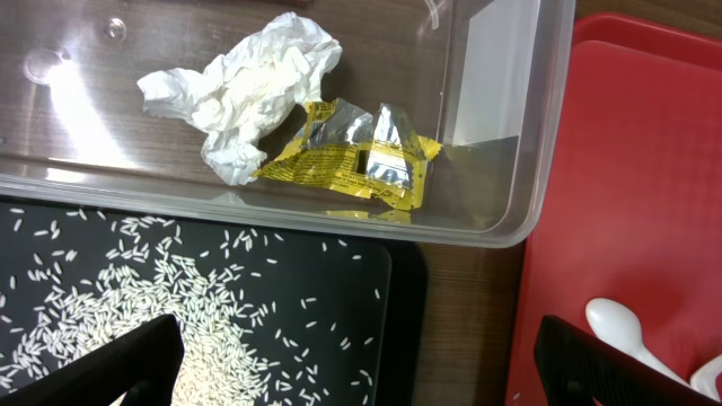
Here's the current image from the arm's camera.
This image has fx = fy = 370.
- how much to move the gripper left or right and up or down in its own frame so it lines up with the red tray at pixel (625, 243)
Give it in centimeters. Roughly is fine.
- Right: 20 centimeters, then down: 8 centimeters.
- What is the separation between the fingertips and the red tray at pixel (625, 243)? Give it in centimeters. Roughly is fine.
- Roughly 28 centimeters.
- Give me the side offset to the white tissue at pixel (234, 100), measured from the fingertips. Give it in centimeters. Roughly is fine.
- Left: 7 centimeters.
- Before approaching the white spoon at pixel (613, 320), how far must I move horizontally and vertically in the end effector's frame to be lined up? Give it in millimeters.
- Right: 188 millimeters, then down: 125 millimeters.
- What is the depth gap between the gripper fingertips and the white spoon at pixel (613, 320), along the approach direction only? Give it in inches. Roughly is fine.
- Roughly 5 inches.
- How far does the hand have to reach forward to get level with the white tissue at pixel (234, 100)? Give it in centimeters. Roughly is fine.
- Roughly 13 centimeters.
